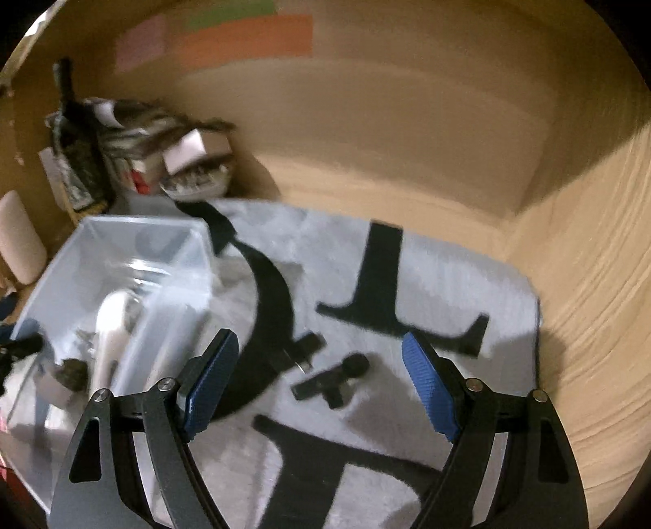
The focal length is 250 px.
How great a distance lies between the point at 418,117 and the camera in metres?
0.245

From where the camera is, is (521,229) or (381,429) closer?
(381,429)

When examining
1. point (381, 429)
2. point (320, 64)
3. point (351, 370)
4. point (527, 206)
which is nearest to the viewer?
point (381, 429)

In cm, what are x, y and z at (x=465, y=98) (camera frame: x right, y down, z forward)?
(17.1, -20.1, 20.6)

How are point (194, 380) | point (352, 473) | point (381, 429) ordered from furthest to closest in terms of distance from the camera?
point (381, 429)
point (352, 473)
point (194, 380)

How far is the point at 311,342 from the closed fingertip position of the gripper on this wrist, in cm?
7.5

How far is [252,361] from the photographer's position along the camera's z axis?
0.606 ft

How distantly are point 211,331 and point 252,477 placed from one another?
0.410 feet

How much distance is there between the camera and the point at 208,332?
0.197 m

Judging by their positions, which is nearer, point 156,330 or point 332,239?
point 156,330

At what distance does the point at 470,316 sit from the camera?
0.222 m

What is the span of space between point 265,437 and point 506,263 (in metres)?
0.362

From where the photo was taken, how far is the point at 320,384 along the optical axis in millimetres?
177

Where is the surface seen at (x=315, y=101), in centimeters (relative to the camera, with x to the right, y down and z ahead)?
(-0.5, -21.0, 26.4)

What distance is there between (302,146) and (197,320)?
0.833ft

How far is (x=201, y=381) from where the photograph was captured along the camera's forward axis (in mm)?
73

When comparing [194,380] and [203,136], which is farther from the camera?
[203,136]

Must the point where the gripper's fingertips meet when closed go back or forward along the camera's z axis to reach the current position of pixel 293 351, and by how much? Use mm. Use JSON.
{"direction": "forward", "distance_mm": 65}

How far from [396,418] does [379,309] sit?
4.00 inches

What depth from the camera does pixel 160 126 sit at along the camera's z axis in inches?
9.81

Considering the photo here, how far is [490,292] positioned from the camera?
229 mm

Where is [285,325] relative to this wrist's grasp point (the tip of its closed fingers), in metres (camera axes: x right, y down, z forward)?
(-0.029, 0.011, 0.081)

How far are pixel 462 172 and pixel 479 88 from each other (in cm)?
11.8

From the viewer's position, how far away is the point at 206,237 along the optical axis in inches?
7.32

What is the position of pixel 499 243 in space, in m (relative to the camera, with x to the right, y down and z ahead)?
(0.276, -0.039, 0.310)

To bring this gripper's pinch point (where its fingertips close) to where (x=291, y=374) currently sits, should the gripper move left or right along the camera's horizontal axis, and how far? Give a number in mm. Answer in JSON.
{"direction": "left", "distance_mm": 23}

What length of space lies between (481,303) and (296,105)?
0.323 m
